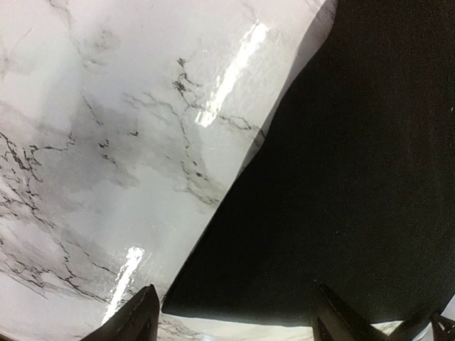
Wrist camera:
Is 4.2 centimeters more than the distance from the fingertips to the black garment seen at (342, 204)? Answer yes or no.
no
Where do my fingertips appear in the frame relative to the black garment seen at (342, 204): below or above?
below
